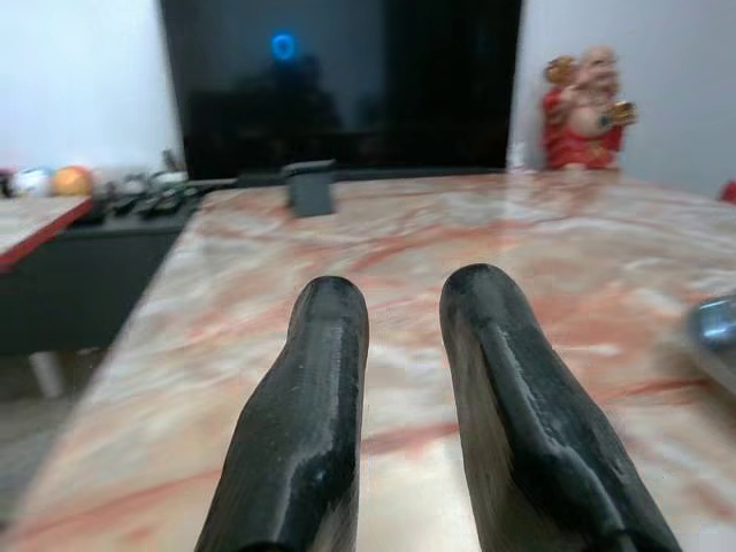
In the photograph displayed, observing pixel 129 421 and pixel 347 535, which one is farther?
pixel 129 421

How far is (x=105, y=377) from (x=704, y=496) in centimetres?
38.0

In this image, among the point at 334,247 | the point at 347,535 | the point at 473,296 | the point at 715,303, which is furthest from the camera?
the point at 334,247

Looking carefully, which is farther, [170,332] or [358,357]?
[170,332]

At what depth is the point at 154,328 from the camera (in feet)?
1.329

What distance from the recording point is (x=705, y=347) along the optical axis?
1.011 feet

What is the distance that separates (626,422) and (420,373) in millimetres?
134

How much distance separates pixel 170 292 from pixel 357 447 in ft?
1.518

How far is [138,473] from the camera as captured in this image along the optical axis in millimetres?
259

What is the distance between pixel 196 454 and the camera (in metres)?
0.271

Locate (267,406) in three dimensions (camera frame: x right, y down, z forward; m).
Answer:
(-0.015, 0.018, 0.064)

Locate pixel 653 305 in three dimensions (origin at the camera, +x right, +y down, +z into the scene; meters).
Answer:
(0.258, 0.027, 0.427)

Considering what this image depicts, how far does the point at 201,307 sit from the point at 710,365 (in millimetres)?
405

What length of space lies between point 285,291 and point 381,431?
8.81 inches

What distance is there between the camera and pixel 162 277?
0.513 meters

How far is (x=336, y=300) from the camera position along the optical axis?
0.298 ft

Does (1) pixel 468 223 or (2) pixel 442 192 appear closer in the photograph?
(1) pixel 468 223

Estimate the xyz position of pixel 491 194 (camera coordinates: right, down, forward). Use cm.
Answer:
(21.5, -14.8, 85.0)

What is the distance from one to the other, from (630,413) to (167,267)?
19.02 inches

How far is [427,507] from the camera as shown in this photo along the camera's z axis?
0.235 meters

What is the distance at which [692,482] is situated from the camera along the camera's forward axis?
0.247m

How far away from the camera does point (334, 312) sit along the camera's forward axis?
0.281 ft

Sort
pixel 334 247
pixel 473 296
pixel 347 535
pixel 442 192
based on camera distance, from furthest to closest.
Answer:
pixel 442 192
pixel 334 247
pixel 473 296
pixel 347 535
